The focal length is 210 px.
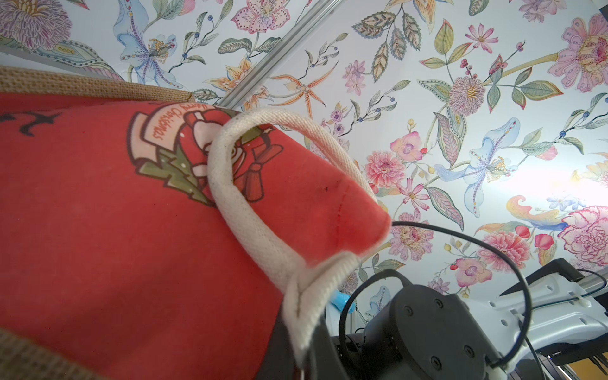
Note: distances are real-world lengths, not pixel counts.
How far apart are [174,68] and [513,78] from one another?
89.2 cm

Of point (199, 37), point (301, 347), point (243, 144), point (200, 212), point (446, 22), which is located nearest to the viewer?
point (301, 347)

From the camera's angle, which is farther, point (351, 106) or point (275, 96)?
point (275, 96)

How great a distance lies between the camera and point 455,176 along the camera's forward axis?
641mm

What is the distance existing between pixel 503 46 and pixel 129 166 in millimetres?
859

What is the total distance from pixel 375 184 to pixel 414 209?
14.3 centimetres

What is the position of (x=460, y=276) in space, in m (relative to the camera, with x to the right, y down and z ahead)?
(0.509, 0.272, 0.678)

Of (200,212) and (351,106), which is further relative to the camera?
(351,106)

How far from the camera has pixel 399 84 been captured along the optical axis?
0.643m

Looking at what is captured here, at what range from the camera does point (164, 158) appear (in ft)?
0.377

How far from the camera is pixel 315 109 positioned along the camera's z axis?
2.326ft

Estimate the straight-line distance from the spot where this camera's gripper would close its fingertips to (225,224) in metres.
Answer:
0.055

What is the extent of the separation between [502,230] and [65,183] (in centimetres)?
89.4

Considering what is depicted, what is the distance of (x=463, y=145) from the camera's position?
62.6 cm

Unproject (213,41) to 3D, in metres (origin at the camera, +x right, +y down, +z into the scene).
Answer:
(-0.220, -0.340, 0.534)

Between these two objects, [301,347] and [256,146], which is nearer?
[301,347]

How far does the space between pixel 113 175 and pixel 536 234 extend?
0.936 m

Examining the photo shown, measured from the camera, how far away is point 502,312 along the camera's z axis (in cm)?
22.8

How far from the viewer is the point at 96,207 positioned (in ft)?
0.283

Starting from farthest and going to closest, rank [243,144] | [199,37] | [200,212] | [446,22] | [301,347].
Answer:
1. [446,22]
2. [199,37]
3. [243,144]
4. [200,212]
5. [301,347]

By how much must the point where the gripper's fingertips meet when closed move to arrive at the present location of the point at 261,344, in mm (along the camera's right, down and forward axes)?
(-18, 18, 2)

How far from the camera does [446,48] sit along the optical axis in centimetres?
60.5

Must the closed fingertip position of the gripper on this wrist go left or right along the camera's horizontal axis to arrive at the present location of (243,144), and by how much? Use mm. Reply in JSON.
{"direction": "left", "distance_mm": 37}

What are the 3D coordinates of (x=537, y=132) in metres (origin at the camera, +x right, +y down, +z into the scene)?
(0.646, -0.136, 0.580)

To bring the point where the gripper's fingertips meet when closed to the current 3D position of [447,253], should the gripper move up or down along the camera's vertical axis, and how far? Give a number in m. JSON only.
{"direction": "down", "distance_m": 0.152}

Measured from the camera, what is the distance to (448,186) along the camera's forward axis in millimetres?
649

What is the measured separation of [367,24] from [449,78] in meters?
0.281
